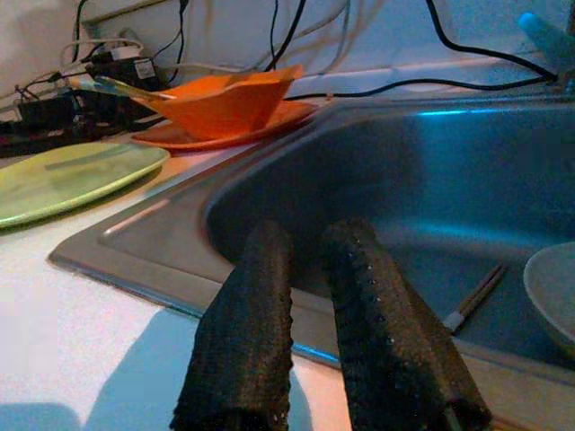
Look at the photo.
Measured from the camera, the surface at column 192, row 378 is 5.9 cm away.
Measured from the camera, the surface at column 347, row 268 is 7.8 cm away.
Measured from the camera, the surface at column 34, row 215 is 26.2 cm away.
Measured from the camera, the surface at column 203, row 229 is 21.6 cm away.
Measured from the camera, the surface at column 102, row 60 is 69.6 cm away.
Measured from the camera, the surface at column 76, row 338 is 14.4 cm away.
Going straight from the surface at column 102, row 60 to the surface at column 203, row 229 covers 64.4 cm.
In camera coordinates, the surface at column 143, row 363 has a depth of 12.5 cm.
